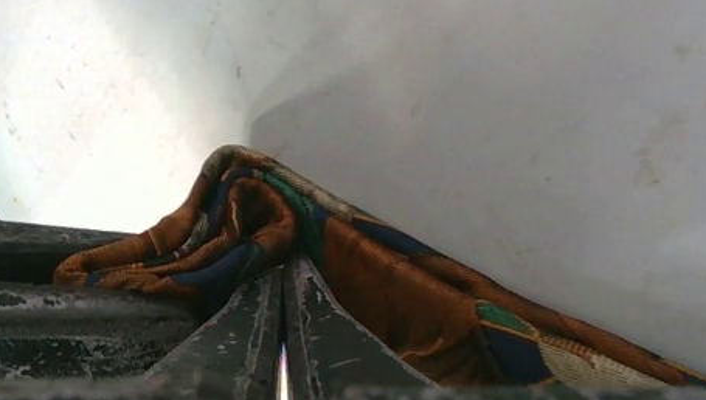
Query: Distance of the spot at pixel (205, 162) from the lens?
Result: About 16.0 centimeters
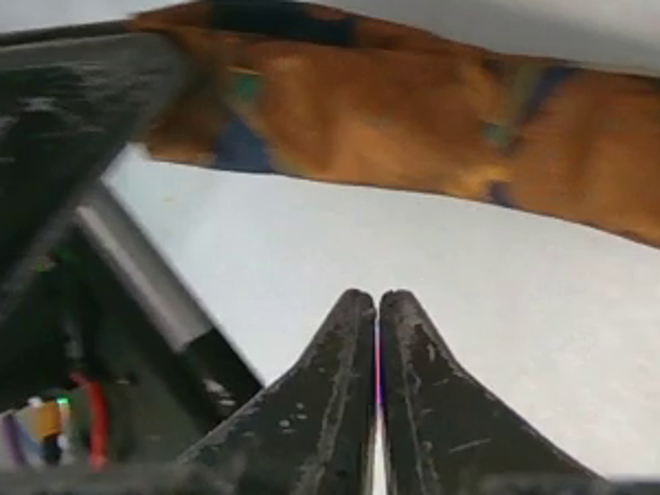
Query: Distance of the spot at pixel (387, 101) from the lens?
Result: About 19.4 centimeters
